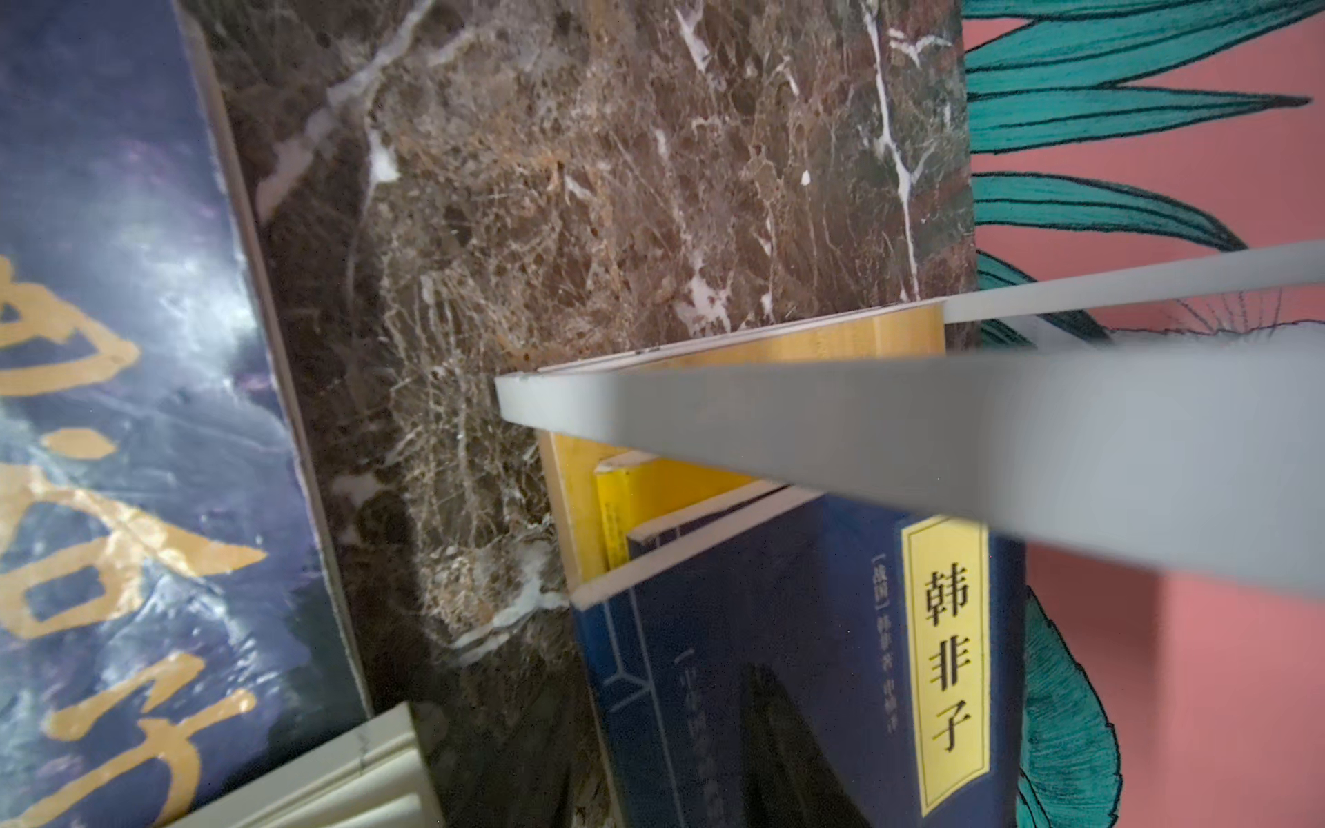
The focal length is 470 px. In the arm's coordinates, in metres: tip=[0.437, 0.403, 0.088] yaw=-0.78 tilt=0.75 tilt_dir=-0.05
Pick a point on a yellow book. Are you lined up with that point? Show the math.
Yellow book: at (646, 484)
Where the gripper would land if lowered vertically: (651, 695)
Offset right in the image ≈ 0.009 m
Offset up in the image ≈ 0.038 m
Image right, in the arm's axes = (cos(yaw), sin(yaw)) = (cos(-0.78), sin(-0.78)) = (0.711, -0.703)
Image up, in the arm's axes = (-sin(yaw), cos(yaw)) = (0.703, 0.711)
Move = offset right × image right + offset up × image up = 0.009 × (0.711, -0.703) + 0.038 × (0.703, 0.711) = (0.033, 0.021) m
Goal = tip + move = (0.437, 0.403) + (0.033, 0.021) = (0.470, 0.424) m
Length of the move = √(0.033² + 0.021²) = 0.039 m
Lined up (within 0.02 m)? 0.039 ≥ 0.02, so no
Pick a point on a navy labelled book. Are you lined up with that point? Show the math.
Navy labelled book: at (802, 648)
Where the gripper would land if lowered vertically: (651, 695)
Offset right in the image ≈ 0.037 m
Offset up in the image ≈ 0.003 m
Image right, in the arm's axes = (cos(yaw), sin(yaw)) = (cos(-0.78), sin(-0.78)) = (0.711, -0.703)
Image up, in the arm's axes = (-sin(yaw), cos(yaw)) = (0.703, 0.711)
Move = offset right × image right + offset up × image up = 0.037 × (0.711, -0.703) + 0.003 × (0.703, 0.711) = (0.028, -0.024) m
Goal = tip + move = (0.437, 0.403) + (0.028, -0.024) = (0.465, 0.379) m
Length of the move = √(0.028² + (-0.024)²) = 0.037 m
Lined up (within 0.02 m)? 0.037 ≥ 0.02, so no
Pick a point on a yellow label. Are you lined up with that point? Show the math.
Yellow label: at (945, 674)
Where the gripper would land if lowered vertically: (651, 695)
Offset right in the image ≈ 0.095 m
Offset up in the image ≈ -0.017 m (measured parallel to the ground, though from here the point appears above the landing spot)
Image right, in the arm's axes = (cos(yaw), sin(yaw)) = (cos(-0.78), sin(-0.78)) = (0.711, -0.703)
Image up, in the arm's axes = (-sin(yaw), cos(yaw)) = (0.703, 0.711)
Move = offset right × image right + offset up × image up = 0.095 × (0.711, -0.703) + (-0.017) × (0.703, 0.711) = (0.056, -0.079) m
Goal = tip + move = (0.437, 0.403) + (0.056, -0.079) = (0.493, 0.324) m
Length of the move = √(0.056² + (-0.079)²) = 0.097 m
Lined up (within 0.02 m)? 0.097 ≥ 0.02, so no
